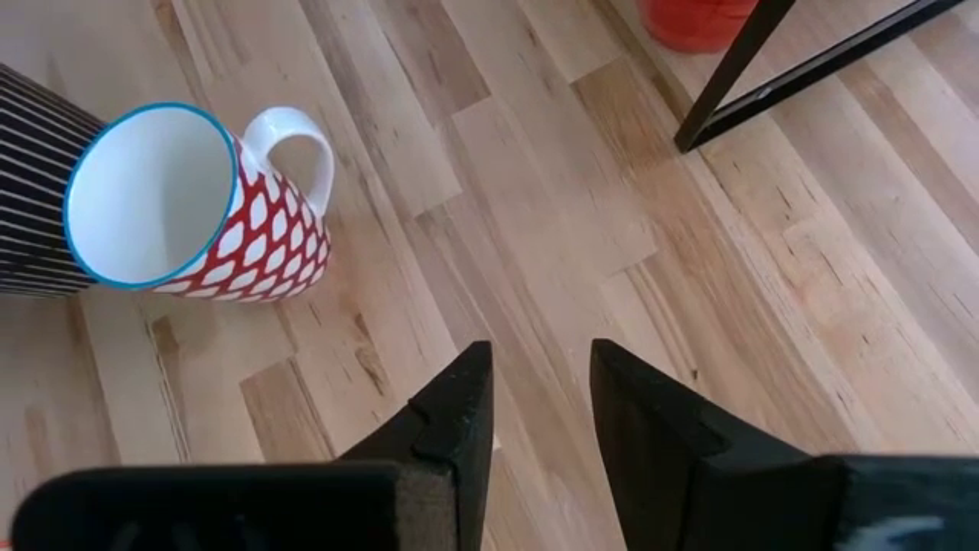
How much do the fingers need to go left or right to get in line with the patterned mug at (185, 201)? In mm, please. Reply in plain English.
In the left-right direction, the patterned mug at (185, 201) is displaced from the claw by 170 millimetres to the left.
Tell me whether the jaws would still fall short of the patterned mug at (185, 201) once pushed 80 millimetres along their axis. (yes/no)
Yes.
